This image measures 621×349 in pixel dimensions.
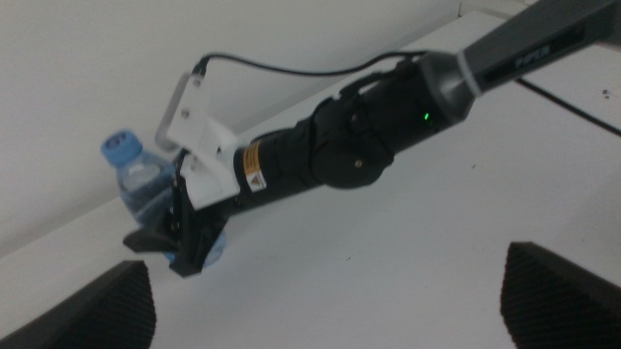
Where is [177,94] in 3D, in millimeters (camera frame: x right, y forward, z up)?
(-115, 390, 70)

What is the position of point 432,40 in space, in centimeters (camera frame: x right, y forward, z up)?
(22.6, 83.0, 24.9)

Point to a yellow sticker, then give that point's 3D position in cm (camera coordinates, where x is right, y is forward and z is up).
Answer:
(251, 166), at (-5.0, 37.9, 0.7)

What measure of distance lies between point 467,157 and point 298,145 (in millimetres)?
341

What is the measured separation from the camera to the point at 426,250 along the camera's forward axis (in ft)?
1.67

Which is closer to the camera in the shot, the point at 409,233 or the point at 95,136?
the point at 409,233

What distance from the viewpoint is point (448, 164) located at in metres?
0.61

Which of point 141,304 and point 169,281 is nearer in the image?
point 141,304

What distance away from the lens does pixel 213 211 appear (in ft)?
1.37

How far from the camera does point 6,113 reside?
0.52 meters

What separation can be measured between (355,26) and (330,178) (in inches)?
21.15

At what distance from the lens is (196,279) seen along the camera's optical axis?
507 mm

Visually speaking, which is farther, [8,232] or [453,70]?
[8,232]

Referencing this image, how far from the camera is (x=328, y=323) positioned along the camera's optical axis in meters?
0.46

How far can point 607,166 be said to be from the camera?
58.2 cm

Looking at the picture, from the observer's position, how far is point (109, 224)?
1.899ft

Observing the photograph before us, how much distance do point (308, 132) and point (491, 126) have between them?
0.40m

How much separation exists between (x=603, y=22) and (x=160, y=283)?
469 millimetres
